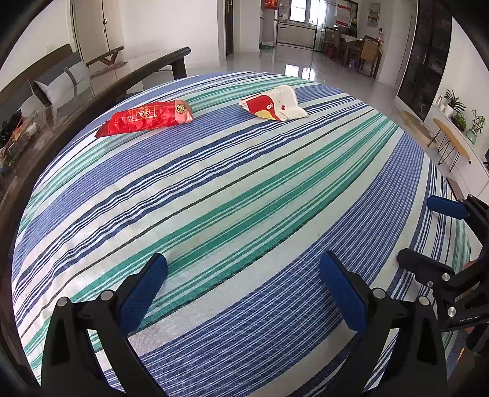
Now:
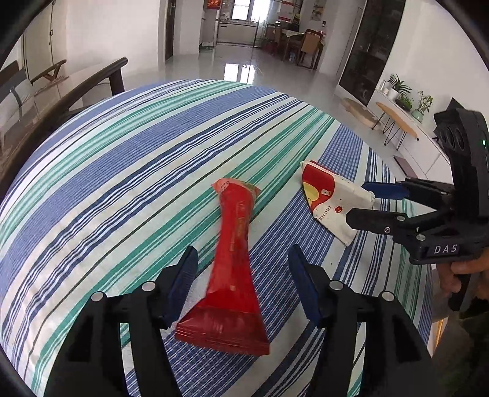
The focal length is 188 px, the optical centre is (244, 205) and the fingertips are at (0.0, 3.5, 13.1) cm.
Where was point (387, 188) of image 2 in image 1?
[447, 205]
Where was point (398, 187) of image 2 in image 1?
[457, 206]
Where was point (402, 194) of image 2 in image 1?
[461, 214]
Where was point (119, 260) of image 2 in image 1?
[177, 227]
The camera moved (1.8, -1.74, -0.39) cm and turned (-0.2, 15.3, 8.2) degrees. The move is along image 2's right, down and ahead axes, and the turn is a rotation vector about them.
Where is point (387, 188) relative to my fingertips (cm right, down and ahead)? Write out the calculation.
Match in image 1: (447, 205)
Lens distortion: too large to triangulate
Depth by eye: about 16.5 cm
Right of the camera: about 16.0 cm
Down from the camera: about -1.8 cm
From the fingertips = (right, down, depth) - fingertips = (16.0, -1.8, 16.5) - (0.0, 3.5, 13.1) = (16.0, -5.3, 3.4) cm
Would closing now pinch that exact spot? no
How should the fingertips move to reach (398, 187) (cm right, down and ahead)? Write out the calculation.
Match in image 1: (457, 206)
Lens distortion: too large to triangulate
Depth by eye: about 15.6 cm
Right of the camera: about 17.1 cm
Down from the camera: about -1.9 cm
From the fingertips = (right, down, depth) - fingertips = (17.1, -1.9, 15.6) - (0.0, 3.5, 13.1) = (17.1, -5.4, 2.5) cm
Would closing now pinch that exact spot? no
